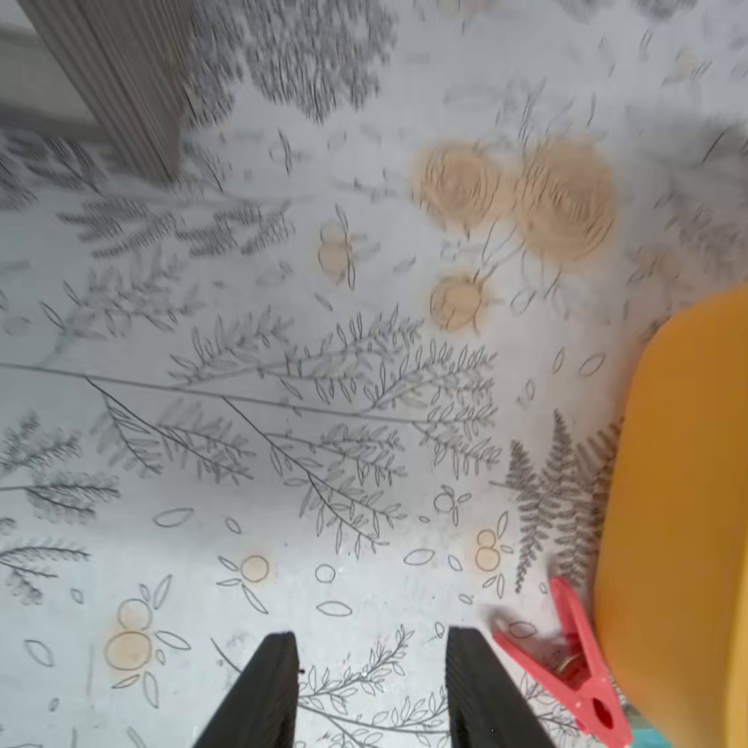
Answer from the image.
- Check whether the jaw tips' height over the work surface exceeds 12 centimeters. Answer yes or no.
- No
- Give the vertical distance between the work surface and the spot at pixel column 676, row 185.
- 0.0 centimeters
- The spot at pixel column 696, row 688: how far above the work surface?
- 5.2 centimeters
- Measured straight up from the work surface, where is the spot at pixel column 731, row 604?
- 5.8 centimeters
